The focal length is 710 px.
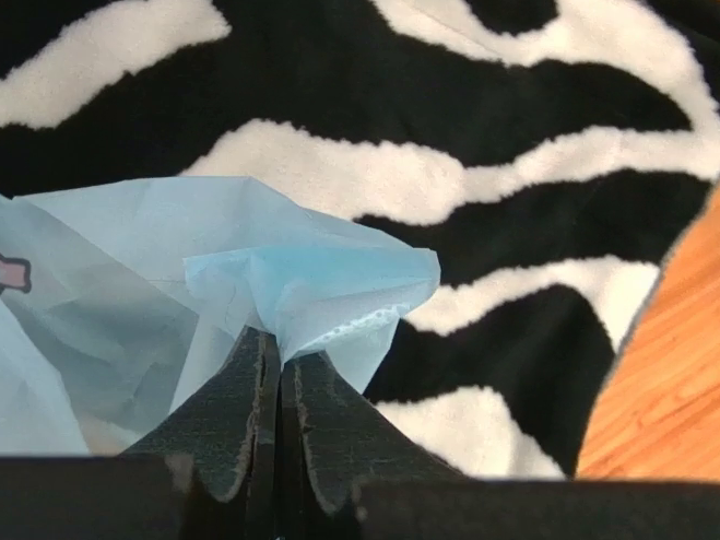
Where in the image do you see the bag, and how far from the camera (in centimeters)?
(313,286), 14.1 centimeters

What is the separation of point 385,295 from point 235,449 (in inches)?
2.68

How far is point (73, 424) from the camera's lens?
204 mm

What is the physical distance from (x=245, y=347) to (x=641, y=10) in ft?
0.776

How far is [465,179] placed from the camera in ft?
0.919

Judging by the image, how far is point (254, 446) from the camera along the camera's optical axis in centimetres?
8.4

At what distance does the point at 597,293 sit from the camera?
0.995 ft

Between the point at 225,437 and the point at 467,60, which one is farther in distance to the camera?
the point at 467,60

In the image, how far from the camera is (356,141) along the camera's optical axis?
250mm

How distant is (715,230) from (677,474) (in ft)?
0.404

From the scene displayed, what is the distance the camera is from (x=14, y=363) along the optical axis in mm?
199

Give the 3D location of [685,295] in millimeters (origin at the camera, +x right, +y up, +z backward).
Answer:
(156, -12, -361)

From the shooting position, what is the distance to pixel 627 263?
0.993ft

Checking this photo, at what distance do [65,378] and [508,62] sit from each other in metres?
0.197

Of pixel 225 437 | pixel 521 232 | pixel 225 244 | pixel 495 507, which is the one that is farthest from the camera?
pixel 521 232

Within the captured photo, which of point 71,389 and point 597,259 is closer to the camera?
point 71,389

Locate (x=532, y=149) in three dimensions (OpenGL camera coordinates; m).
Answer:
(0.069, 0.049, -0.294)

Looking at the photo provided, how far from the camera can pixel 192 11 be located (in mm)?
220
